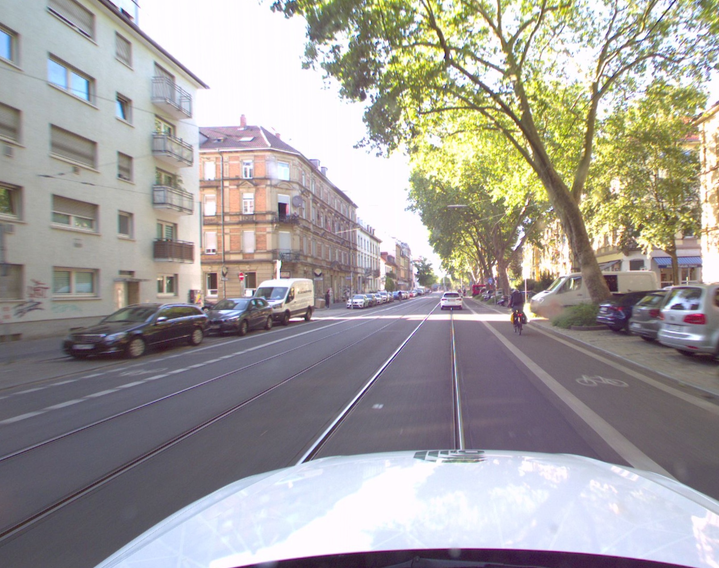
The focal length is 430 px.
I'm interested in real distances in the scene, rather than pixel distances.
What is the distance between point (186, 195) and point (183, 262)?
372cm

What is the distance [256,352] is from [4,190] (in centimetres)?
1227

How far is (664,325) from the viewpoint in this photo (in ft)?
27.4

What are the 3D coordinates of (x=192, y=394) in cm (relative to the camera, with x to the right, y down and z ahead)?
(-248, 170, 735)

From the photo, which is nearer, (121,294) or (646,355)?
(646,355)

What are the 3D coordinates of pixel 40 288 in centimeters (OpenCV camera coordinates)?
(-1137, 18, 1861)

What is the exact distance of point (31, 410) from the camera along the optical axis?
7.41 meters

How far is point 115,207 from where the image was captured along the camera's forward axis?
22229 mm

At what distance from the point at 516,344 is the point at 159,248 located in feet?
63.4

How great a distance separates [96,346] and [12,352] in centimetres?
396

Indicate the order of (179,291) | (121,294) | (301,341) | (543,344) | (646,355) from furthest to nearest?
(179,291) > (121,294) > (301,341) > (543,344) > (646,355)

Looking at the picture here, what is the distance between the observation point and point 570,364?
27.9 feet

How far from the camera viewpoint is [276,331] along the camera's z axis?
804 inches

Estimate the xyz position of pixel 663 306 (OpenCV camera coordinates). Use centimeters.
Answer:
(683, 51, 859)

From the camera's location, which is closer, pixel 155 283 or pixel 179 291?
pixel 155 283

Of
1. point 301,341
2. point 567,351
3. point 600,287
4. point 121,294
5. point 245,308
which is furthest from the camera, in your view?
point 121,294

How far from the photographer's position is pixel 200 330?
16389 mm

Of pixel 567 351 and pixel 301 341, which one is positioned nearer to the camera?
pixel 567 351

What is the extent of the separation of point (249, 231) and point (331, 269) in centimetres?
1442

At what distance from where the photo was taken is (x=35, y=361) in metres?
13.0

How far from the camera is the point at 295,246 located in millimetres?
44477

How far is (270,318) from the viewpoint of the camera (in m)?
22.0

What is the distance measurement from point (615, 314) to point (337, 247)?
1935 inches
